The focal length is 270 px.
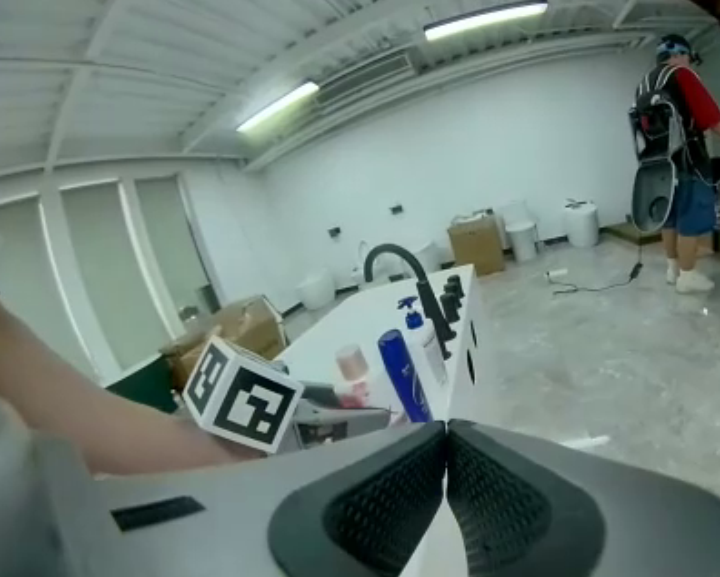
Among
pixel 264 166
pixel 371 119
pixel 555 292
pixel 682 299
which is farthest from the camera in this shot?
pixel 264 166

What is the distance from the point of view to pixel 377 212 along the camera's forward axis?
4.169m

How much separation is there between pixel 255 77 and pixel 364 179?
2.027 m

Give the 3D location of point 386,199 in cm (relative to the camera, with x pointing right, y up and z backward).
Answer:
(35.5, 133.6, -404.6)

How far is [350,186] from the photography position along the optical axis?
4.216 meters

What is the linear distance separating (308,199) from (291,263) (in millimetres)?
1186

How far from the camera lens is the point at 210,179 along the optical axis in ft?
13.424

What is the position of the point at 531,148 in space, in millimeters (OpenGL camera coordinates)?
(2220, 1954, -2964)

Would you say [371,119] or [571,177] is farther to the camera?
[371,119]

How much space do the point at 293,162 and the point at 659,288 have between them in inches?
198.97

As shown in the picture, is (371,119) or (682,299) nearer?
(682,299)

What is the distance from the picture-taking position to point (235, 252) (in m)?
4.310

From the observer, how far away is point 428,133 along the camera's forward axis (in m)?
3.498

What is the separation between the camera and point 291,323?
13.830 feet

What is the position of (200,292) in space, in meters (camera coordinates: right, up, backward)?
(-2.234, -0.059, -3.872)

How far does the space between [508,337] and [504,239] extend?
2.211 meters

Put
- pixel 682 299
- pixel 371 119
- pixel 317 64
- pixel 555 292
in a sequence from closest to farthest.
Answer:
pixel 682 299, pixel 555 292, pixel 317 64, pixel 371 119

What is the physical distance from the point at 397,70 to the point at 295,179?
7.922 feet

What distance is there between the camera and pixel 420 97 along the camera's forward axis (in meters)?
3.372

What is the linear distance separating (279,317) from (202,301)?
1706 millimetres

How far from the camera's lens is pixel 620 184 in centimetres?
252.8

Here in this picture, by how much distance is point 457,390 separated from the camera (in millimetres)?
566

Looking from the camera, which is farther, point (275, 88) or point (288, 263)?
point (288, 263)
